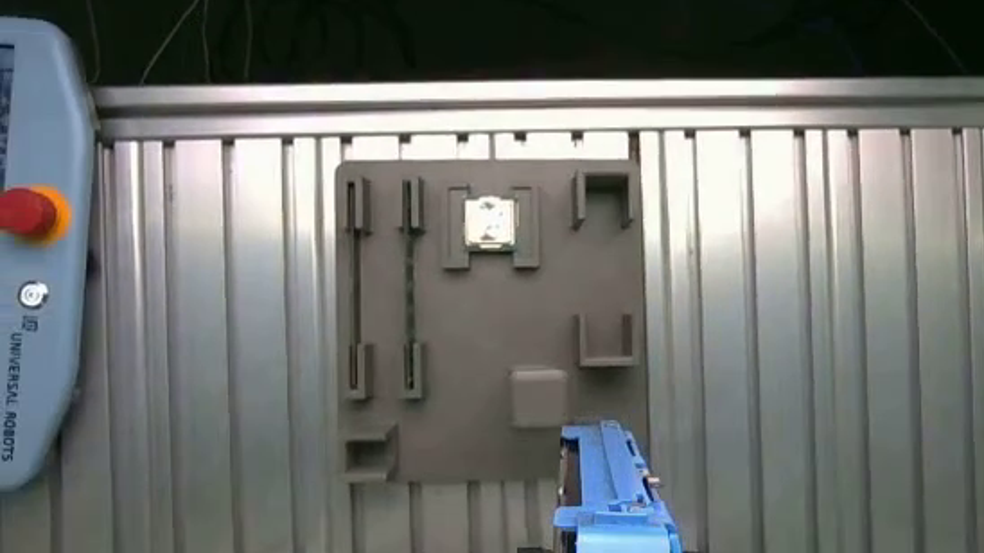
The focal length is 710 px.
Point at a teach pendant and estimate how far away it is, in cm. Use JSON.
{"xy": [36, 246], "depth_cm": 43.7}
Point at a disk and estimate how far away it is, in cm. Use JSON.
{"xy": [609, 541], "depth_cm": 13.6}
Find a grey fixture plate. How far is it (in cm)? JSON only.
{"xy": [469, 334], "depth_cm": 48.3}
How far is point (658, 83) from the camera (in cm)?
50.4
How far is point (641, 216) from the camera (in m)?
0.50
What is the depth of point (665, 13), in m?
1.34
